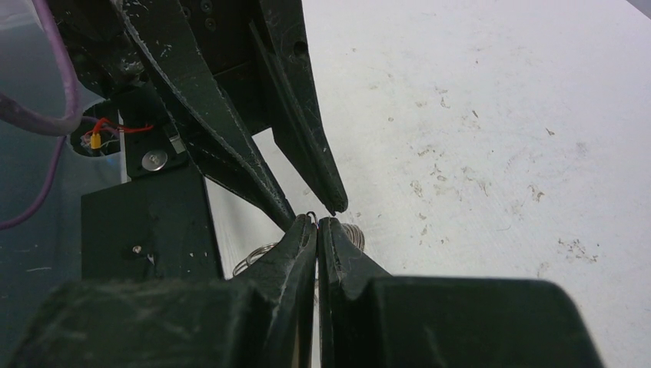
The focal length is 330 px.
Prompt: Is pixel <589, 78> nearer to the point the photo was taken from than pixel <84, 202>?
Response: no

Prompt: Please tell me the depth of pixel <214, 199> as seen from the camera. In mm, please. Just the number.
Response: 375

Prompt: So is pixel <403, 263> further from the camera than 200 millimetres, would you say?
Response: yes

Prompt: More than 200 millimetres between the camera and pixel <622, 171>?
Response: yes

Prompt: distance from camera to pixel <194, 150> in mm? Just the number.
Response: 180

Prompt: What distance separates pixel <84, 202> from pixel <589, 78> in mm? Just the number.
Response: 662

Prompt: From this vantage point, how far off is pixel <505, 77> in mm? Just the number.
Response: 458

